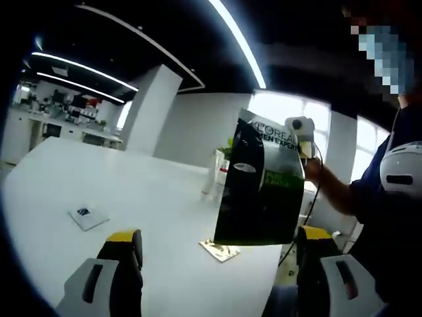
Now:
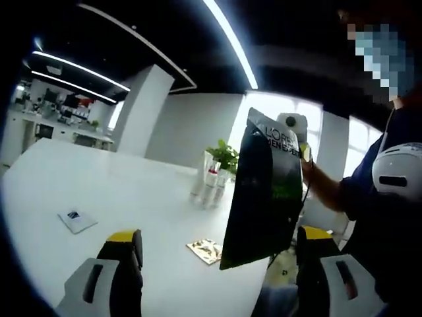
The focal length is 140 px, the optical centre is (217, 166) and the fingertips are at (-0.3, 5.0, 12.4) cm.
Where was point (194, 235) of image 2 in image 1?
[205, 233]
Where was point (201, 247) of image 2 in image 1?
[213, 244]
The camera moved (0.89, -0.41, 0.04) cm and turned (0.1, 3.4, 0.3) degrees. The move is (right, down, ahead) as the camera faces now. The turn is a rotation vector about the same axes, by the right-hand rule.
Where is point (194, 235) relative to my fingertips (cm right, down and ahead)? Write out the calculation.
Same point in image 1: (205, 233)
Lens distortion: small
With the camera's turn undone = (205, 233) rotated by (-0.1, -3.4, -0.3) degrees = (197, 234)
Shift in x = 197 - 194 = 3 px, too small to triangulate
Depth ≈ 27.0 cm
Right of the camera ≈ -5.0 cm
Down from the camera ≈ 14.6 cm
Offset = (right, down, depth) - fingertips = (-5.0, 14.6, 27.0) - (-0.3, 5.0, 12.4) = (-4.7, 9.6, 14.6) cm
Would closing now pinch that exact spot? no
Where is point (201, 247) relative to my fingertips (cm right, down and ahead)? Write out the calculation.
Same point in image 1: (213, 244)
Lens distortion: too large to triangulate
Depth ≈ 23.1 cm
Right of the camera ≈ -3.0 cm
Down from the camera ≈ 15.1 cm
Offset = (right, down, depth) - fingertips = (-3.0, 15.1, 23.1) - (-0.3, 5.0, 12.4) = (-2.7, 10.1, 10.7) cm
Would closing now pinch that exact spot? no
